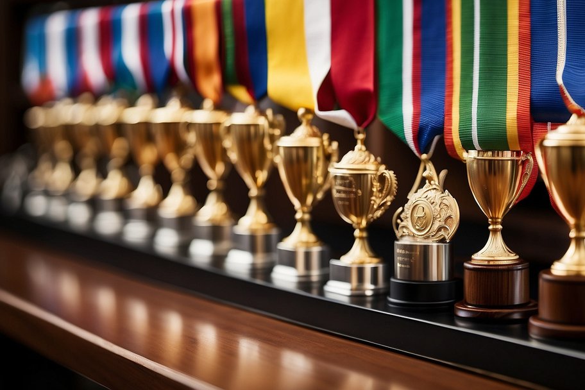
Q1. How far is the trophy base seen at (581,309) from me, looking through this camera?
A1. The depth is 96.4 cm.

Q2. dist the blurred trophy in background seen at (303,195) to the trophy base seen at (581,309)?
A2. I get 34.6 cm.

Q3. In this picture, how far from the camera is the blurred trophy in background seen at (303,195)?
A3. Somewhere near 122.5 cm.

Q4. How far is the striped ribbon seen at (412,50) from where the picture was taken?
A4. I'd estimate 114.5 cm.

